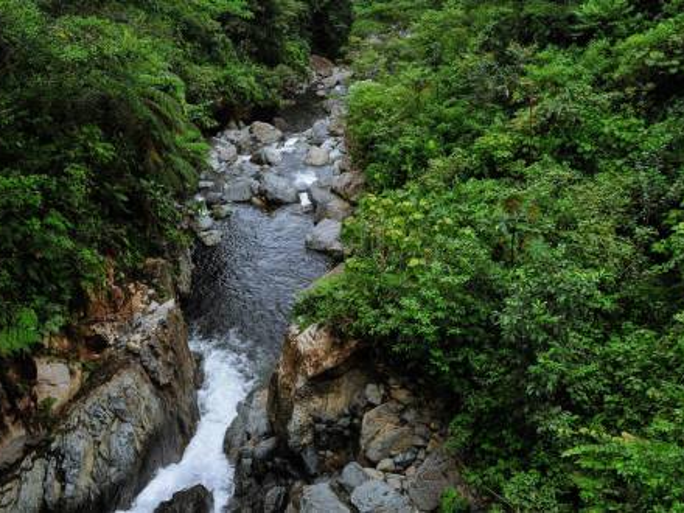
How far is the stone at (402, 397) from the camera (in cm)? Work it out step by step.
Opposite edges: (389, 390), (412, 401)
True size ≈ 31.0 cm
Apparent size = √((412 - 389)² + (401 - 390)²) = 25 px
Focal length ≈ 530 px
Distance = focal length × true size / apparent size = 530 × 31.0 / 25 = 657.2 cm
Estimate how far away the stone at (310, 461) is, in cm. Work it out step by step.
Opposite edges: (306, 446), (316, 474)
True size ≈ 37.6 cm
Apparent size = √((316 - 306)² + (474 - 446)²) = 30 px
Distance = focal length × true size / apparent size = 530 × 37.6 / 30 = 664.3 cm
